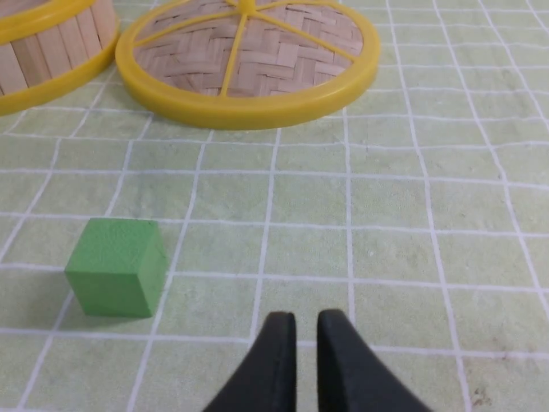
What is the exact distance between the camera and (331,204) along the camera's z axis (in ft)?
1.06

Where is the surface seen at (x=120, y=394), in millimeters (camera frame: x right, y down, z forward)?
(-69, 85, 234)

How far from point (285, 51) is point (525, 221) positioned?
0.722ft

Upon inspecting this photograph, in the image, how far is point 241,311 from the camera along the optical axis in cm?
26.6

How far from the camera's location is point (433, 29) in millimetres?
513

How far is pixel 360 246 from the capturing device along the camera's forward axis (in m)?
0.30

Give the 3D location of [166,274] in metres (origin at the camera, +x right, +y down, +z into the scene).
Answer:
(-0.059, 0.038, 0.284)

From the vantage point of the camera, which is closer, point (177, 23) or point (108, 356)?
point (108, 356)

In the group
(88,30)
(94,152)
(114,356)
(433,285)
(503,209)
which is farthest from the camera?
(88,30)

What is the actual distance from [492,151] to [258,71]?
18.1 cm

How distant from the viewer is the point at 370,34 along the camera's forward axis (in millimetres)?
460

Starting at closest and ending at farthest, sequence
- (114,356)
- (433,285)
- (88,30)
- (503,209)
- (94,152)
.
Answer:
(114,356)
(433,285)
(503,209)
(94,152)
(88,30)

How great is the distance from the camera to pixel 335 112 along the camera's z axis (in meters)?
0.40

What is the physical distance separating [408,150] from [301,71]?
0.10 metres

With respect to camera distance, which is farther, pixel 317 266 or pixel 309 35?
pixel 309 35

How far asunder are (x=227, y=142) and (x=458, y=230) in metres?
0.17

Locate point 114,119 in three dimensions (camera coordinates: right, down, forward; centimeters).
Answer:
(-12.1, -6.5, 39.7)

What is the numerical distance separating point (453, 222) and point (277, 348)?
9.52 inches

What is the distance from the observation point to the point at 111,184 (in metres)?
0.34

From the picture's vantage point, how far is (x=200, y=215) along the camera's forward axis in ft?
1.05

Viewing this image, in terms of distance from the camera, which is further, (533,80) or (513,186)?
(533,80)

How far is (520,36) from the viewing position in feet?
1.64

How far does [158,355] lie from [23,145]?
0.692 ft
